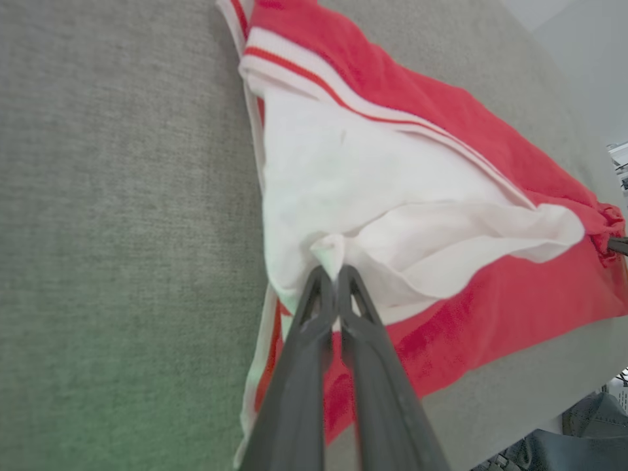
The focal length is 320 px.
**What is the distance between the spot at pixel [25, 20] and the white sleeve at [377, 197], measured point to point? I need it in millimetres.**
It's about 125mm.

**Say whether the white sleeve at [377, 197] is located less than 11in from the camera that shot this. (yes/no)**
Yes.

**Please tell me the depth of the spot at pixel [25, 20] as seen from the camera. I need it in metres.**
It's about 0.097m away.

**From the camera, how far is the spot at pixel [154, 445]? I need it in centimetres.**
It's 10.2cm away.

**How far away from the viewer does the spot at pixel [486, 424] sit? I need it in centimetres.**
The spot at pixel [486, 424] sits about 18.1cm away.

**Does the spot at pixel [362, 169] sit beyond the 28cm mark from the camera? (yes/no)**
No.

